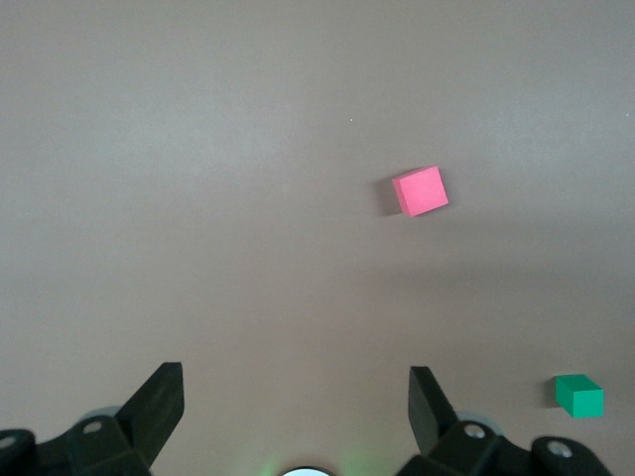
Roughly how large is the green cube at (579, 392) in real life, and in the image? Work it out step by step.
Real size: about 7.2 cm
Opposite edges: (579, 374), (579, 417)
Apparent size = 417 - 374 = 43 px
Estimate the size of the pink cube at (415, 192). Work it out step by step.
Real size: about 6.9 cm
Opposite edges: (398, 198), (443, 183)
Apparent size = sqrt((443 - 398)^2 + (198 - 183)^2) = 47 px
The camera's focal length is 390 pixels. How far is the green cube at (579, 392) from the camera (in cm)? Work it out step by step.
Depth = focal length * real size / apparent size = 390 * 7.2 / 43 = 65.3 cm
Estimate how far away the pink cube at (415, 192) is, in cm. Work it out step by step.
Depth = focal length * real size / apparent size = 390 * 6.9 / 47 = 57.3 cm
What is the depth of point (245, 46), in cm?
59.0
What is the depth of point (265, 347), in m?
0.675
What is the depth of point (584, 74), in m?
0.592
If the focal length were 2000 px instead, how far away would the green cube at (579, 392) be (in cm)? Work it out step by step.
Depth = focal length * real size / apparent size = 2000 * 7.2 / 43 = 334.9 cm
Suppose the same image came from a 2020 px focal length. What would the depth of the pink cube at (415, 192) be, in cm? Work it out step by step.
Depth = focal length * real size / apparent size = 2020 * 6.9 / 47 = 296.6 cm
